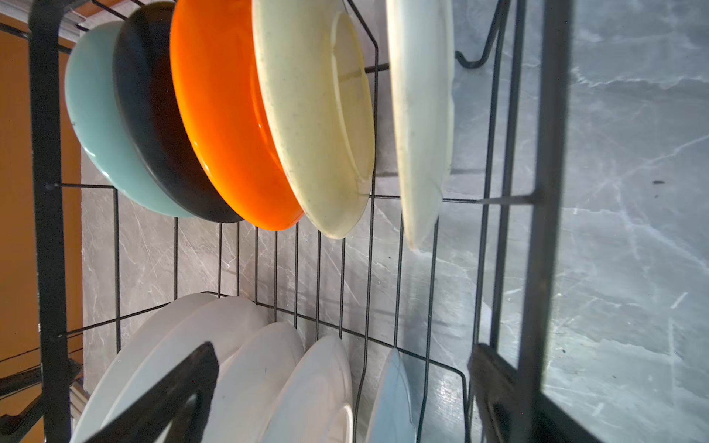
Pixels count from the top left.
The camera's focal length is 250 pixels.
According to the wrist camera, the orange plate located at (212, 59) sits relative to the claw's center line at 9.6 centimetres up.
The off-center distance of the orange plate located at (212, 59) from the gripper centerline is 5.9 centimetres to the left.
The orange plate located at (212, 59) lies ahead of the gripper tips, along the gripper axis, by 7.1 centimetres.
